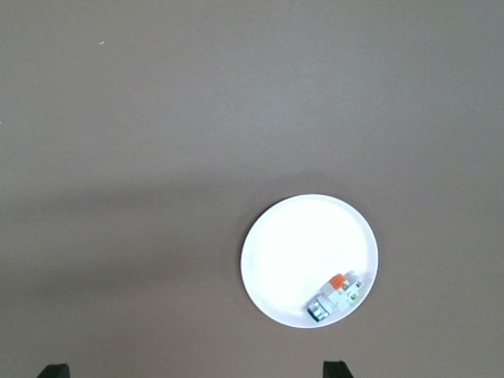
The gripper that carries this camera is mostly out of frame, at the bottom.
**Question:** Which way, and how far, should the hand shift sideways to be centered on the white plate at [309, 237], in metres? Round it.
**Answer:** 0.13 m to the right

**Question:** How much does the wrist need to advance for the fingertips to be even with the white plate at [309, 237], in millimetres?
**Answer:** Approx. 417 mm

